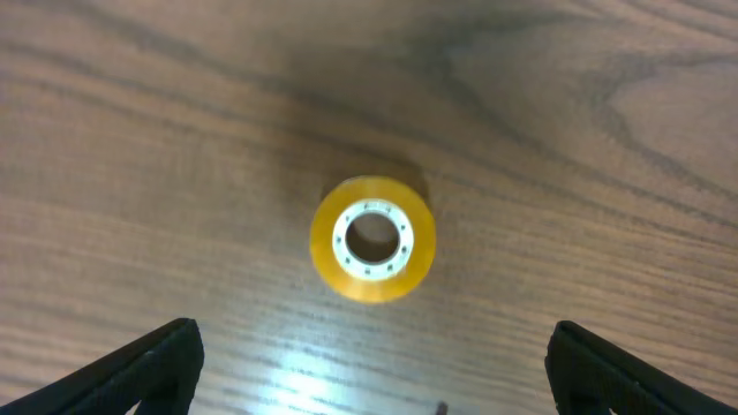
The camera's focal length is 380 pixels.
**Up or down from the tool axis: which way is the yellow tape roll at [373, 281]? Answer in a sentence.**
Move down.

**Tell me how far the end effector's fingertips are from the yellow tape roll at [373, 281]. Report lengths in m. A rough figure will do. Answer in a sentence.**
I estimate 0.07 metres.

